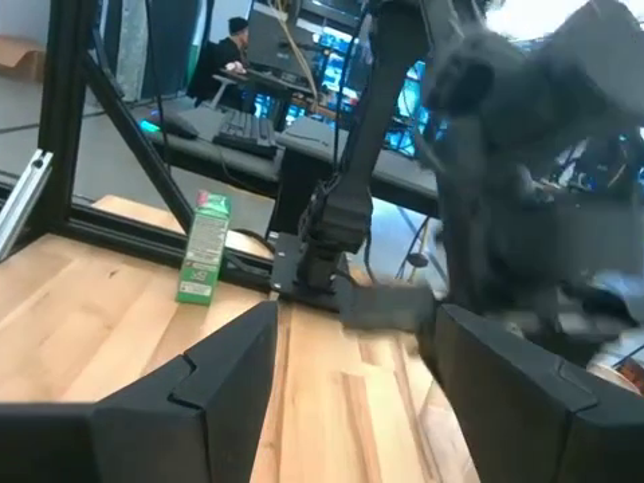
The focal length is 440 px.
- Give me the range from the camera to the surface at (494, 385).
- Approximately 0.077 m
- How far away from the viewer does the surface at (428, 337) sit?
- Approximately 0.216 m
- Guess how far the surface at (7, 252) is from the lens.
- Approximately 0.495 m
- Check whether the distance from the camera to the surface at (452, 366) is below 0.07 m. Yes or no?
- No
